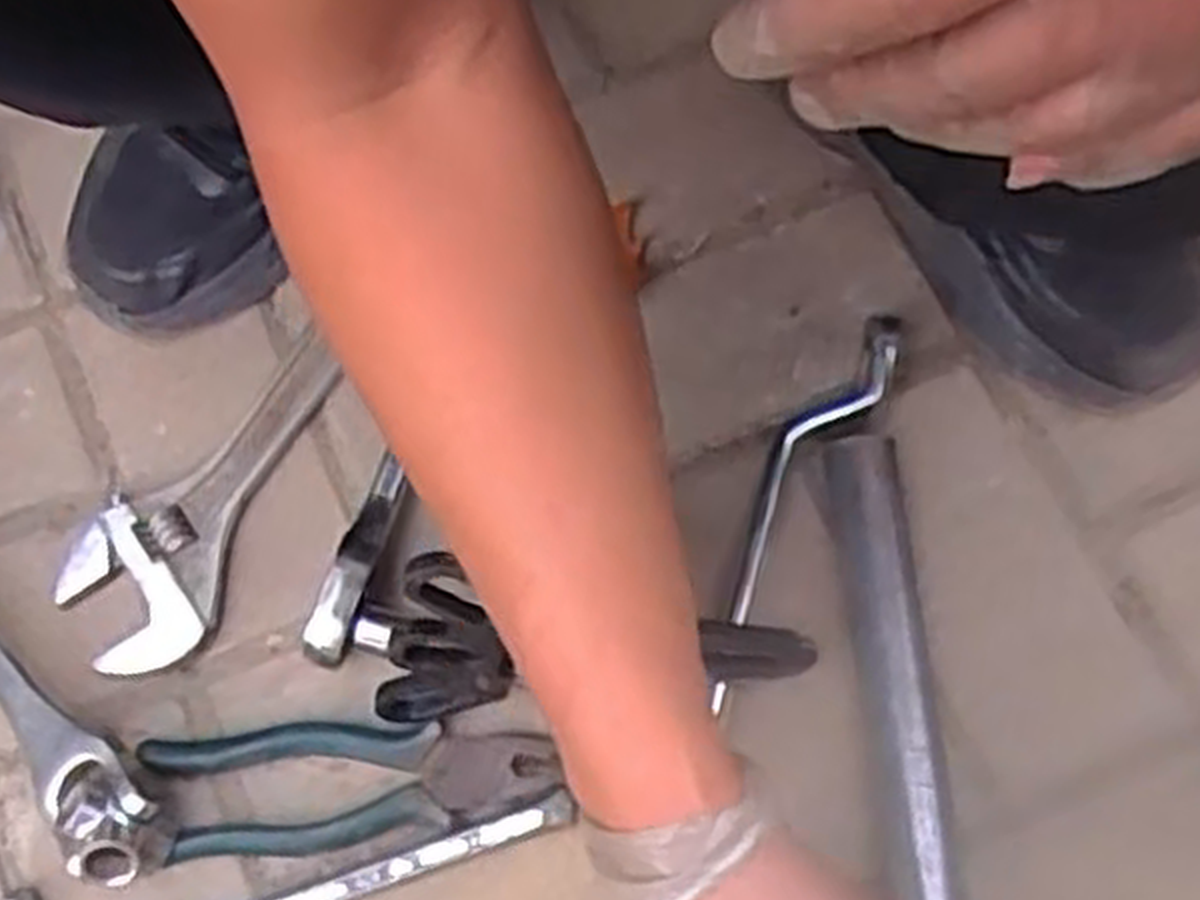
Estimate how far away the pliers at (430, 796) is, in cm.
59.9
